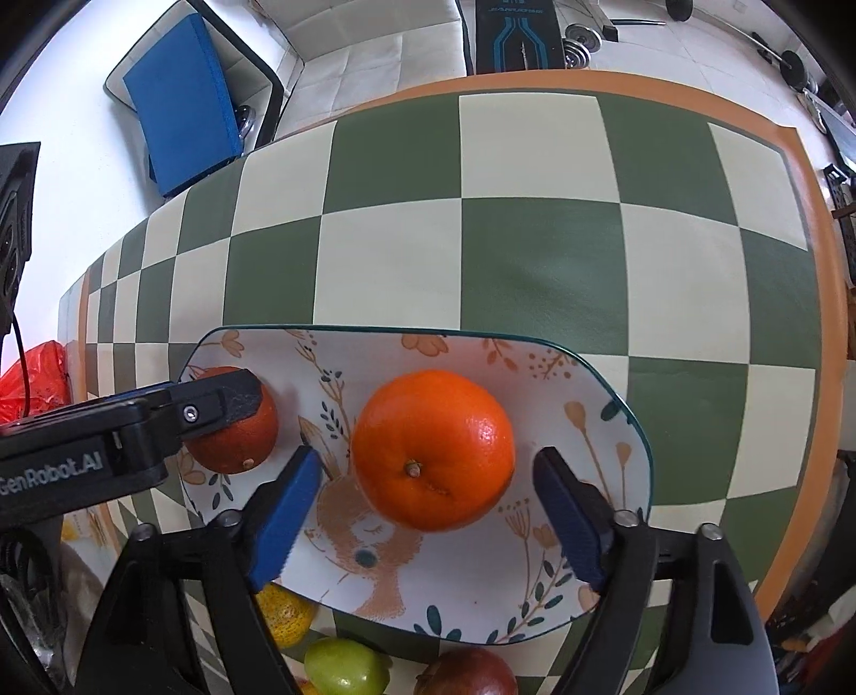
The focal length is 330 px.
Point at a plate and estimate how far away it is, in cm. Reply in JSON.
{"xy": [594, 379], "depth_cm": 11.0}
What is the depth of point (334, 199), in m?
0.17
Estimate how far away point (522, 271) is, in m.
0.14
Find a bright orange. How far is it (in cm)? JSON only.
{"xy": [433, 449], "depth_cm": 10.0}
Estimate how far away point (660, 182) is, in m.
0.12
